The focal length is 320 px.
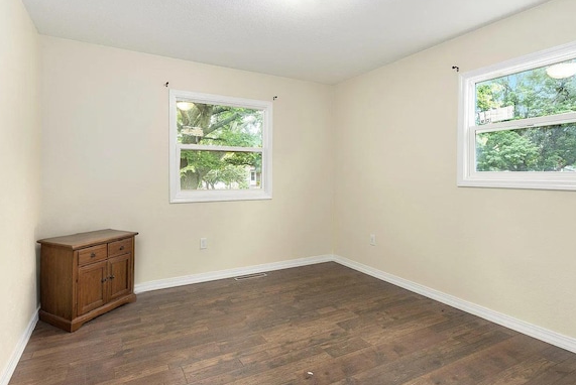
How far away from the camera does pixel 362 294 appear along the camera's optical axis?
3347 millimetres

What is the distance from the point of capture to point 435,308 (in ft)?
9.93

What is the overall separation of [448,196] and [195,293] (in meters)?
2.72

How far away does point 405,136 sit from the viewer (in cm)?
356

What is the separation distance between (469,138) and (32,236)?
3.88 m

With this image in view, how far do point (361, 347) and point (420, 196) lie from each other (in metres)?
1.76

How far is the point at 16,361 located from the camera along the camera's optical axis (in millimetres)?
2030

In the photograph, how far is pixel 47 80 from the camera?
288 centimetres

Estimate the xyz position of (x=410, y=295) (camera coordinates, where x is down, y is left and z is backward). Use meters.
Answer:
(1.06, -1.25, -3.35)

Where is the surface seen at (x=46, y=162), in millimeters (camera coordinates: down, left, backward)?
(-273, 2209, -2890)

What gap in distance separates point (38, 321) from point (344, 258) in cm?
340

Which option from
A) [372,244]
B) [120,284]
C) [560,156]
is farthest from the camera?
[372,244]

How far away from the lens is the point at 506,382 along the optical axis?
6.46ft

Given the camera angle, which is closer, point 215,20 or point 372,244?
point 215,20

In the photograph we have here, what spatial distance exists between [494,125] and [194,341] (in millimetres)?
3043

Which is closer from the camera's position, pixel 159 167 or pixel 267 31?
pixel 267 31

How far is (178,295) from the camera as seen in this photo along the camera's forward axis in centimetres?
325

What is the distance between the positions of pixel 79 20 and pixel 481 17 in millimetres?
3295

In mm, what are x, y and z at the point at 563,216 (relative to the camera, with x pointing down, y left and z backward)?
(171, -1996, -2374)

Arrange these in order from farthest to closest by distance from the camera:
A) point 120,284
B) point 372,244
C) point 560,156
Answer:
point 372,244
point 120,284
point 560,156

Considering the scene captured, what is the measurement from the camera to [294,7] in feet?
7.97

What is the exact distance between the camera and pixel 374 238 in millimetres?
3986

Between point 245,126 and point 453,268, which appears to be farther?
point 245,126
